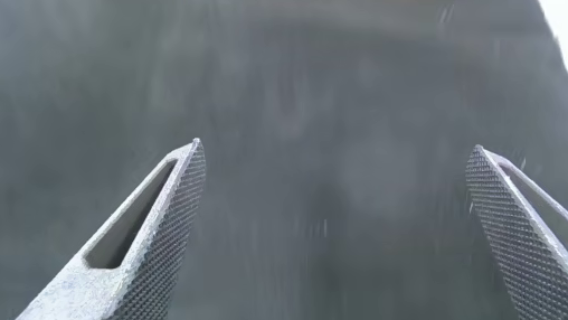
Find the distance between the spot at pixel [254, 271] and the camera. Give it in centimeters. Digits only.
20.7
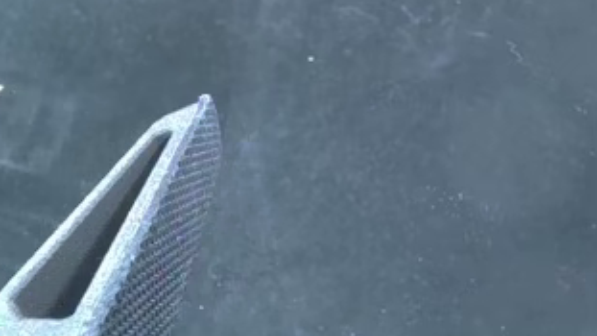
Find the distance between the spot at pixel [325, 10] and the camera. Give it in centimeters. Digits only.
36.0
